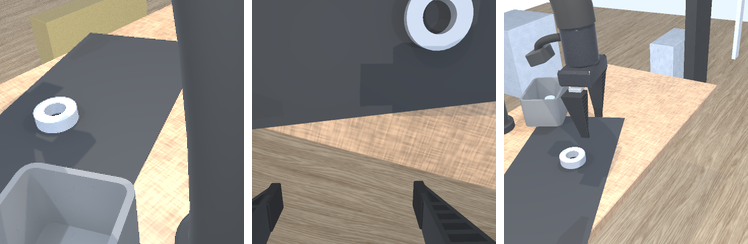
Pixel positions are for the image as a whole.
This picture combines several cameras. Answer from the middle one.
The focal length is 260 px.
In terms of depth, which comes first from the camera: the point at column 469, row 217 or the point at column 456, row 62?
The point at column 456, row 62, I think.

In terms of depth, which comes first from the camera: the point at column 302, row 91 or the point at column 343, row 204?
The point at column 302, row 91, I think.

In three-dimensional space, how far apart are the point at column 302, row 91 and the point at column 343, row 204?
127 cm or so.

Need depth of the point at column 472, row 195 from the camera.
It's roughly 145 cm from the lens.

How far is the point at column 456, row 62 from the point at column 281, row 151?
My estimate is 122 cm.

